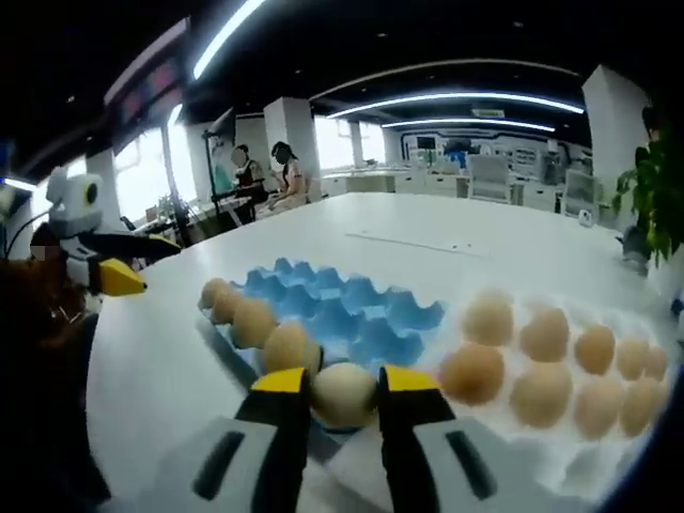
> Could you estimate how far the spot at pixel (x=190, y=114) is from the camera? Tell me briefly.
The spot at pixel (x=190, y=114) sits 291.8 cm from the camera.
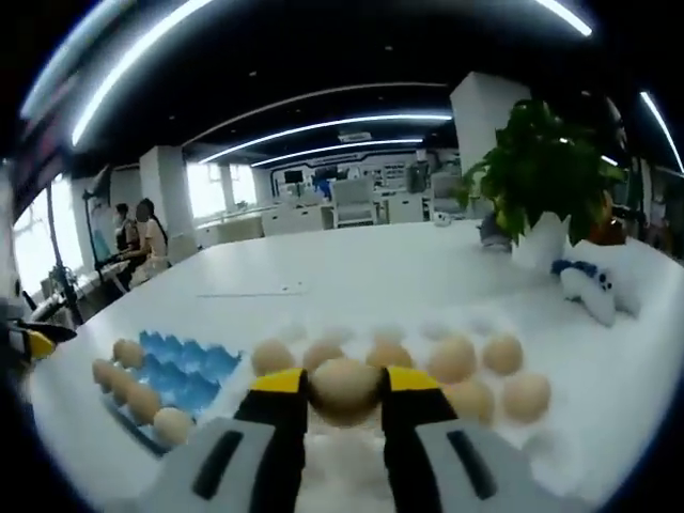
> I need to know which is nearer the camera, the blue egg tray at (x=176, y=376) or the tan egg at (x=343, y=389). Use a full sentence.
Of the blue egg tray at (x=176, y=376) and the tan egg at (x=343, y=389), nearest the camera position is the tan egg.
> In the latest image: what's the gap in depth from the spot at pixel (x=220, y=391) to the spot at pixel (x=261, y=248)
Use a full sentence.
The spot at pixel (x=261, y=248) sits deeper in the scene than the spot at pixel (x=220, y=391), by 65.6 cm.
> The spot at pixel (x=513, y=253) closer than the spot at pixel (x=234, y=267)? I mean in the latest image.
Yes.
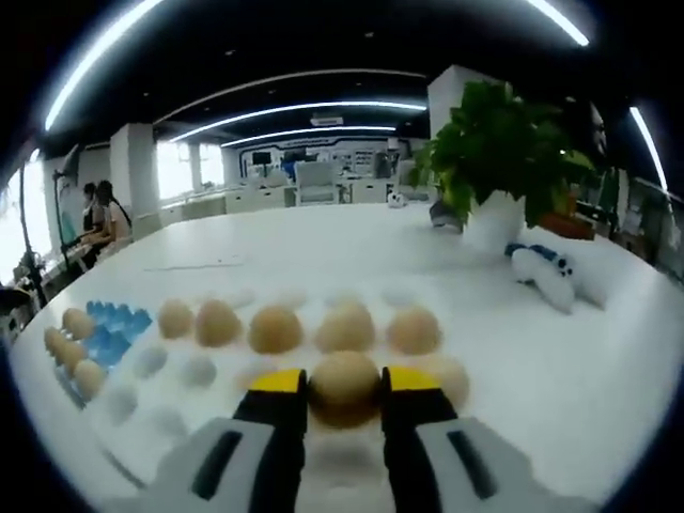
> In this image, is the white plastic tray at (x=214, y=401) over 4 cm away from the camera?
Yes.
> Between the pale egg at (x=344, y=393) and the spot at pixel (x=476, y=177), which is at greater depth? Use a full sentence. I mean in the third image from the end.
Depth comparison of the pale egg at (x=344, y=393) and the spot at pixel (x=476, y=177): the farther is the spot at pixel (x=476, y=177).
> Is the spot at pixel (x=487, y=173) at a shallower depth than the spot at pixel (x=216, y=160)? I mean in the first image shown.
No.
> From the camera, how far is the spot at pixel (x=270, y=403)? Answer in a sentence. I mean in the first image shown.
The camera's distance to the spot at pixel (x=270, y=403) comes out to 6.9 cm.
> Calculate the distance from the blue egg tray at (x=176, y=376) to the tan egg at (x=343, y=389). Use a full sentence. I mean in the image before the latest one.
Between the blue egg tray at (x=176, y=376) and the tan egg at (x=343, y=389), the distance is 21.2 cm.
